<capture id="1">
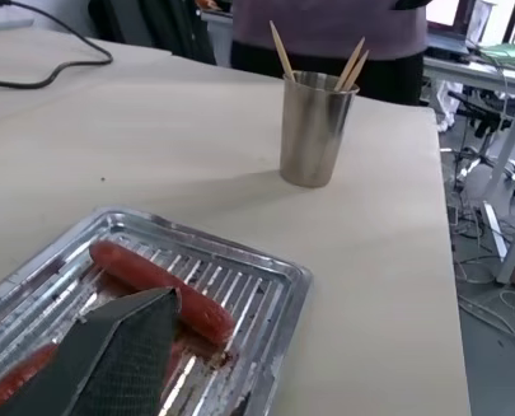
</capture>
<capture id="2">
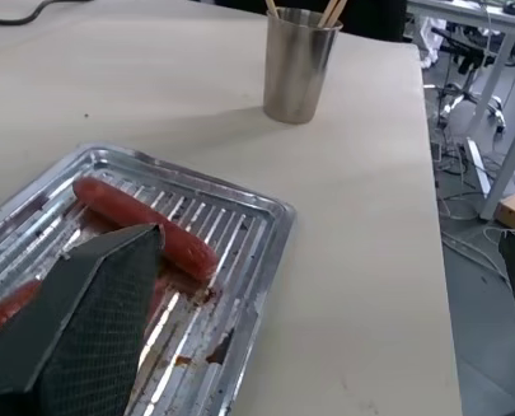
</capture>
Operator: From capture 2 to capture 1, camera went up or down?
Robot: Up.
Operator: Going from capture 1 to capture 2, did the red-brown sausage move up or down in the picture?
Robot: Up.
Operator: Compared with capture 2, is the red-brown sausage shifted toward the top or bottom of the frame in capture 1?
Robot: Bottom.
